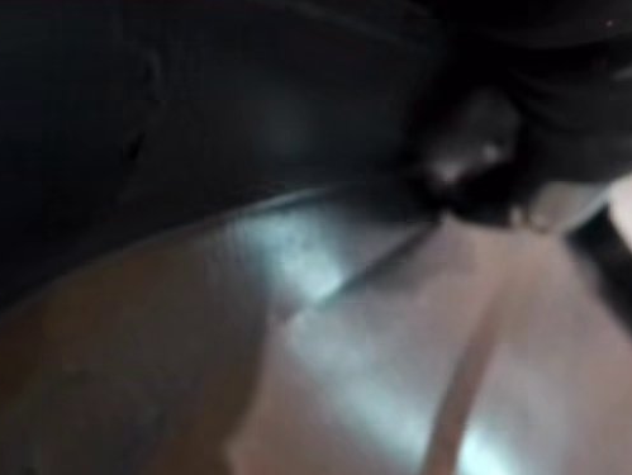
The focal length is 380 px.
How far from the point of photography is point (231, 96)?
6.5 cm

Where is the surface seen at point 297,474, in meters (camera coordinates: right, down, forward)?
(-0.004, 0.049, 0.076)

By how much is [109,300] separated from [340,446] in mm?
59

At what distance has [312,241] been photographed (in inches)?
3.47

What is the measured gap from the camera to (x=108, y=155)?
0.06 metres

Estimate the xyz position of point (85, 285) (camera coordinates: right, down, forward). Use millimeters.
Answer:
(-37, 8, 60)

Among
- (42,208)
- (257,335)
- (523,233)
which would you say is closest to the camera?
(42,208)

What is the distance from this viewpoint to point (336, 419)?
3.39 inches

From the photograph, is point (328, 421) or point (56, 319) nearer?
point (56, 319)

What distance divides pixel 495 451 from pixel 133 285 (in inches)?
4.62

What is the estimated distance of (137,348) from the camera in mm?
64

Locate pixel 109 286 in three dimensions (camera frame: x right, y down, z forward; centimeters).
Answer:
(-3.5, 0.8, 6.2)

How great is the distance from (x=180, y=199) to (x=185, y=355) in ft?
0.10

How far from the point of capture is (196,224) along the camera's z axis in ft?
0.24

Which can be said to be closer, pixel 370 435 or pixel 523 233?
pixel 370 435

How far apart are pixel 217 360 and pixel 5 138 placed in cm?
4.9

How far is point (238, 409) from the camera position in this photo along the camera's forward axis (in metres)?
0.07

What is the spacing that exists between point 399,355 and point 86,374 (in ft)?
0.24

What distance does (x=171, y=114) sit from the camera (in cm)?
6.1

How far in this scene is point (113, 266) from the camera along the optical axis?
0.206ft

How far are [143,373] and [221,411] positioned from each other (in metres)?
0.02

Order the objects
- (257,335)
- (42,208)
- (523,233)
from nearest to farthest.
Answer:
(42,208)
(257,335)
(523,233)

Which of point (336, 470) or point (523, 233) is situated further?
point (523, 233)
